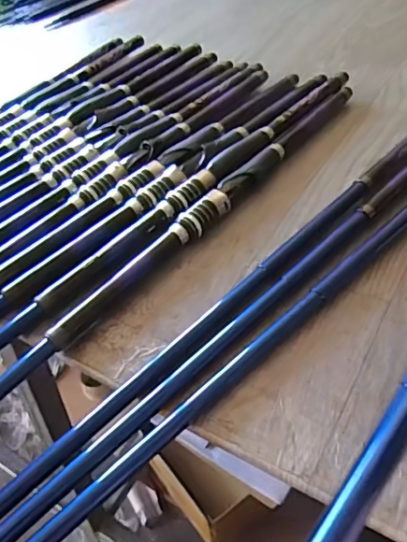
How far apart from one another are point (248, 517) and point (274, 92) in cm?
80.9

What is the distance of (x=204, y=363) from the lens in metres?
0.418

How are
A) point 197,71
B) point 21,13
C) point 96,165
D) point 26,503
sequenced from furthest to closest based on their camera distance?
point 21,13
point 197,71
point 96,165
point 26,503

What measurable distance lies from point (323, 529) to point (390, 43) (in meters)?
0.829

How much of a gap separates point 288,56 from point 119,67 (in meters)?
0.267

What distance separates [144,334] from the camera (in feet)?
1.471

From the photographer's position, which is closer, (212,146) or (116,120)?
(212,146)

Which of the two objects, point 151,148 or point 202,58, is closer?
point 151,148

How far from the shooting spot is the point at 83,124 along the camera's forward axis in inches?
26.46

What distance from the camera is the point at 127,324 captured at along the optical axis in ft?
1.495

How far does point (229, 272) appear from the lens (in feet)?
1.626

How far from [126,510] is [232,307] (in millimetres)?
842

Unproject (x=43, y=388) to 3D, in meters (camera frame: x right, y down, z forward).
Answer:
(-0.204, 0.149, 0.673)

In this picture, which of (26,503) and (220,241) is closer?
(26,503)

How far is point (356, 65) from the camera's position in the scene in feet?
2.612

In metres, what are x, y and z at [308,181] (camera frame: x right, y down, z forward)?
(0.116, -0.100, 0.596)

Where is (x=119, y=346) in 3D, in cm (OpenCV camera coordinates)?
(-7.0, 6.2, 44.2)

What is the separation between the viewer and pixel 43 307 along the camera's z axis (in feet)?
1.503

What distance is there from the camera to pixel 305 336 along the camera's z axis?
437mm

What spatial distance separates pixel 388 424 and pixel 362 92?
620mm

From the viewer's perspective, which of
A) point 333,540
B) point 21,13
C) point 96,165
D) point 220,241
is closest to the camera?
point 333,540

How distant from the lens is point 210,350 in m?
0.425

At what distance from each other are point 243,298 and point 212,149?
0.718 ft
